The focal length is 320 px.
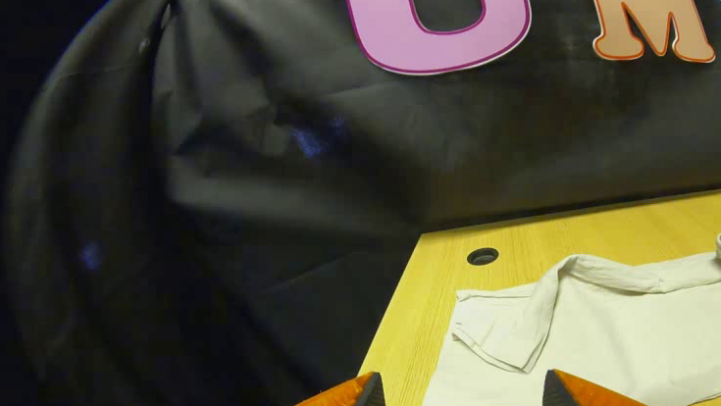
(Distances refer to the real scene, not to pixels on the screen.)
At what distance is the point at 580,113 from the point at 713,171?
36.0 cm

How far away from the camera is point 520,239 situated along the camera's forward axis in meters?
0.484

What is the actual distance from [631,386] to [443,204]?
46.4 centimetres

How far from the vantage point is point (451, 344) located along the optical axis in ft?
1.000

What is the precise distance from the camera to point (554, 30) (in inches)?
14.14

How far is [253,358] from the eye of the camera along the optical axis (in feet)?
2.020

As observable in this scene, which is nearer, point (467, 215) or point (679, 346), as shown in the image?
point (679, 346)

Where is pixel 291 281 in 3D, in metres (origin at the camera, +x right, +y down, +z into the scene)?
(-0.162, 0.191, 0.679)

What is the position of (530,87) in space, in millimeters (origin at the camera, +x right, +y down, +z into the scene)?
(249, -221, 418)

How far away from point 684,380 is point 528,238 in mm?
386

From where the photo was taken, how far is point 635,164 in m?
0.405

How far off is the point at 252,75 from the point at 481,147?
0.438 meters

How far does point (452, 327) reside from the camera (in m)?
0.335

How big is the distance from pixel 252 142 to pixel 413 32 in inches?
13.62

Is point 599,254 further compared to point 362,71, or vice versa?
point 362,71

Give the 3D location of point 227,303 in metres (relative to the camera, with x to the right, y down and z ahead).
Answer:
(-0.326, 0.239, 0.652)

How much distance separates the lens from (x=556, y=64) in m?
0.384

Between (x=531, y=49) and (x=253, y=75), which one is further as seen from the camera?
(x=253, y=75)

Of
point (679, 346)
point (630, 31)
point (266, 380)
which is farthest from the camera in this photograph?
point (266, 380)

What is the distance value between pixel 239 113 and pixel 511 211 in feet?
1.822

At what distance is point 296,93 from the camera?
1.686 ft

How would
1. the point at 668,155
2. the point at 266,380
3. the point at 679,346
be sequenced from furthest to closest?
the point at 266,380 > the point at 668,155 > the point at 679,346

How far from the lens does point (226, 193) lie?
0.608m
